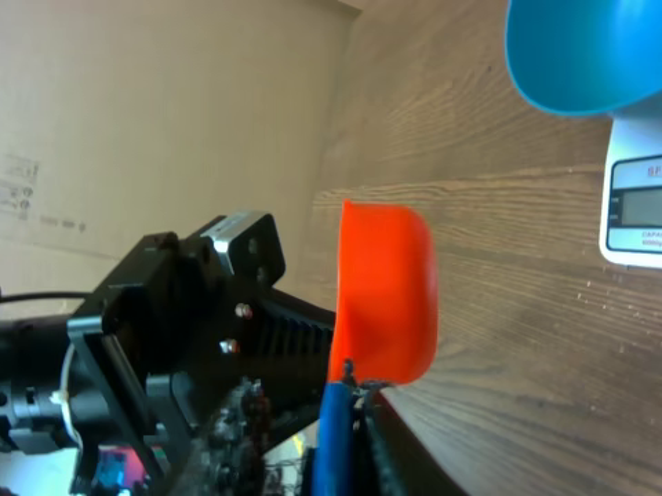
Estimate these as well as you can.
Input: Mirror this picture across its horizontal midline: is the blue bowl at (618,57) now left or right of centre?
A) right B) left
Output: A
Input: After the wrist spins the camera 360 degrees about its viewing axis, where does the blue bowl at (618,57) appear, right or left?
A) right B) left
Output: A
